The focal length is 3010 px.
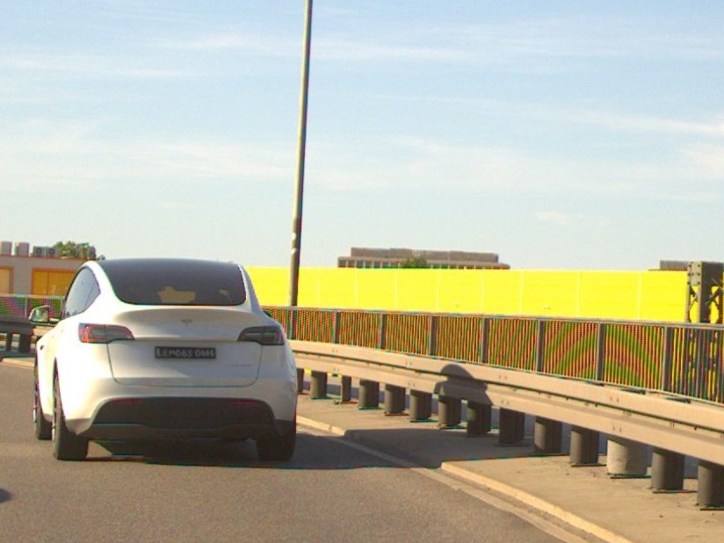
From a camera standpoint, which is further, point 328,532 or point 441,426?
point 441,426

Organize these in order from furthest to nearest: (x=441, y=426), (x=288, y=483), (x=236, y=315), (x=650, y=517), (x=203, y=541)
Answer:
(x=441, y=426)
(x=236, y=315)
(x=288, y=483)
(x=650, y=517)
(x=203, y=541)

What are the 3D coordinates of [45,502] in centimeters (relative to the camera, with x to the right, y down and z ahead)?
(-197, 143, 1877)

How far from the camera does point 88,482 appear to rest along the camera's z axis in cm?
2041

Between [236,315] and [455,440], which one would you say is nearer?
[236,315]

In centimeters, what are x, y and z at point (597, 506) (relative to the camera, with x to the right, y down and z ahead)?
(143, 142, 1825)

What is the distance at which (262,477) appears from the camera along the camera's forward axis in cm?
2070

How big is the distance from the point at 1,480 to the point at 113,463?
2097 millimetres

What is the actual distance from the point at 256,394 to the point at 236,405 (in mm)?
168

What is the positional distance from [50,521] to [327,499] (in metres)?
2.40

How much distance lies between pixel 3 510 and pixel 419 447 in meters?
7.08

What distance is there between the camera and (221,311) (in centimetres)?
2274

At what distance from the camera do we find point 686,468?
19435mm

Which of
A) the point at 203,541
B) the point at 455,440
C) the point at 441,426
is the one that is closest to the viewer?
the point at 203,541

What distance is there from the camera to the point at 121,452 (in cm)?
2337

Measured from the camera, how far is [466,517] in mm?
18113

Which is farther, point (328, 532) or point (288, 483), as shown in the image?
point (288, 483)

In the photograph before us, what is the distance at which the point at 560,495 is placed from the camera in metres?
19.6

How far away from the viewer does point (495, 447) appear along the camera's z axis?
23.6 metres

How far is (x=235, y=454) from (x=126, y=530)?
21.5 ft

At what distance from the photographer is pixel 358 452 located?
2394 cm

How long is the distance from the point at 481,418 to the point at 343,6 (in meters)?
21.9

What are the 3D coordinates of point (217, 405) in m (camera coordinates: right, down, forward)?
(-1.10, 1.01, 22.85)
